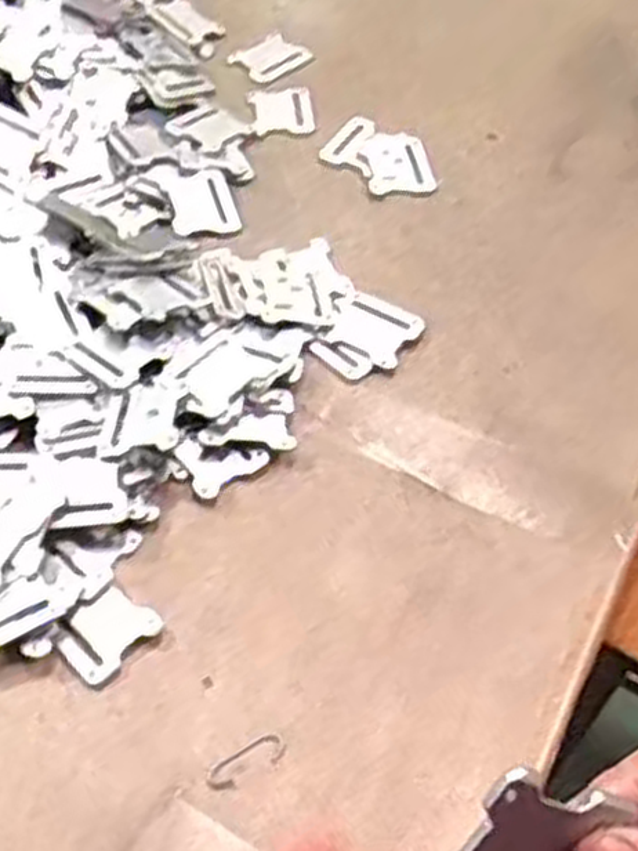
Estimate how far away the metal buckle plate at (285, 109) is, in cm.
75.6
